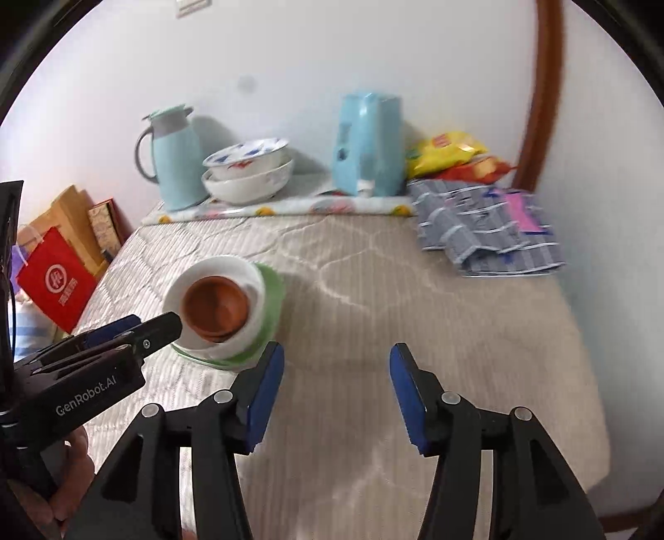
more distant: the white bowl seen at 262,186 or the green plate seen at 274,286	The white bowl.
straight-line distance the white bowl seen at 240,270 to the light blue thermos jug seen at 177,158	0.369 m.
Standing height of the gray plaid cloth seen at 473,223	0.071 m.
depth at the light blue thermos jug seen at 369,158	0.356 m.
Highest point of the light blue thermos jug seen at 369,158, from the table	0.199 m.
